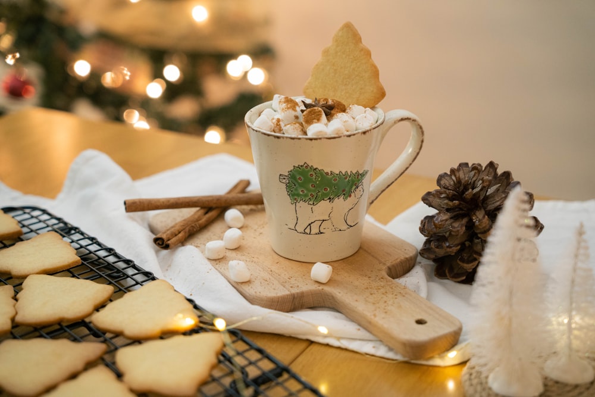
gripper opening for the pine cone:
8.4 cm
the cinnamon stick seen at column 193, row 201 estimated length:
10.7 cm
width (the cinnamon stick seen at column 193, row 201):
0.8 cm
